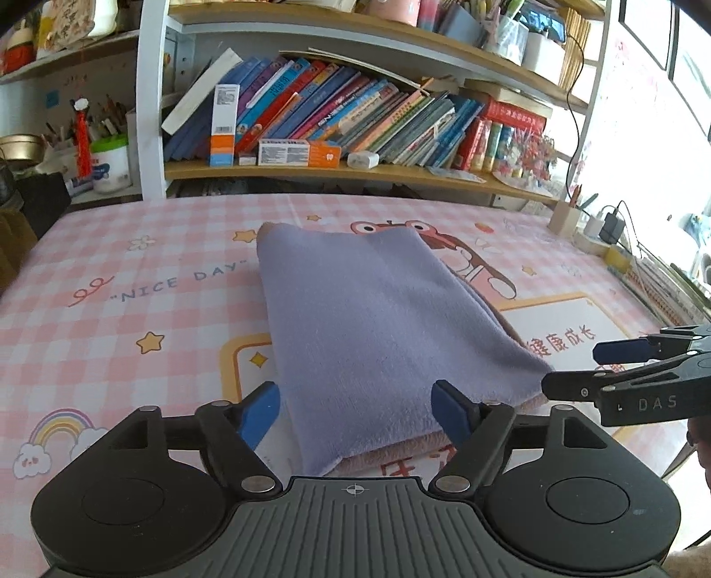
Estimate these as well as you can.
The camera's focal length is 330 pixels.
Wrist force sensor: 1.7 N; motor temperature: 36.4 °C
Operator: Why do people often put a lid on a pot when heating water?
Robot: A lid keeps the heat in, so the water boils sooner.
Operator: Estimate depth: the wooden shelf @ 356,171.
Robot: 22 in
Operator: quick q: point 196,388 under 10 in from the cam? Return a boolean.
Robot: true
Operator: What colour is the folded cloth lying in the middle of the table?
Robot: The folded cloth is a soft purple-grey.
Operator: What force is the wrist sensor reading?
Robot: It reads 1.7 N.
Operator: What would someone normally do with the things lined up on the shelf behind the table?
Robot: They are books, which are normally used for reading.
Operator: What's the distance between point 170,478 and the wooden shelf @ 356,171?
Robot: 23 in
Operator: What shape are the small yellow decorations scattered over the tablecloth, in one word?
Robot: Star
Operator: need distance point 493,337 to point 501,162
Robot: 25 in
